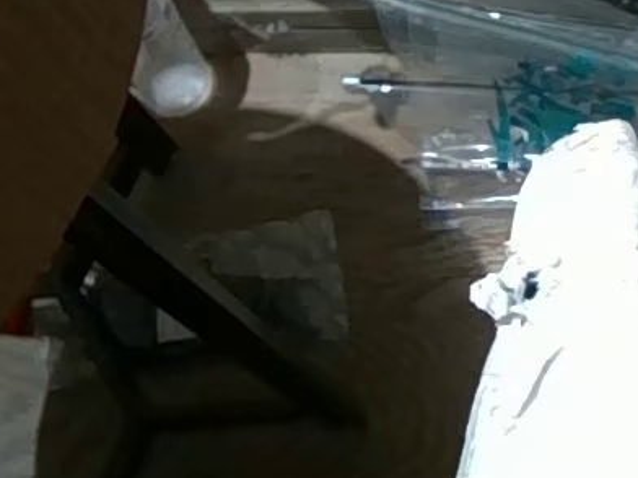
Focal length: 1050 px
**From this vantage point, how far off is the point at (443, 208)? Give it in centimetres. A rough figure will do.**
79 centimetres.

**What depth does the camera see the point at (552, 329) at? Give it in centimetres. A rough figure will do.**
9 centimetres, roughly.

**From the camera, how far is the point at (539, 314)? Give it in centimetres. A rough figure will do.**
9 centimetres, roughly.

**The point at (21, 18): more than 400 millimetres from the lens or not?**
no

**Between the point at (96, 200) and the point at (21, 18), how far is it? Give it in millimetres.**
They're about 106 millimetres apart.

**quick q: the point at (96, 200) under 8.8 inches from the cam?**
no

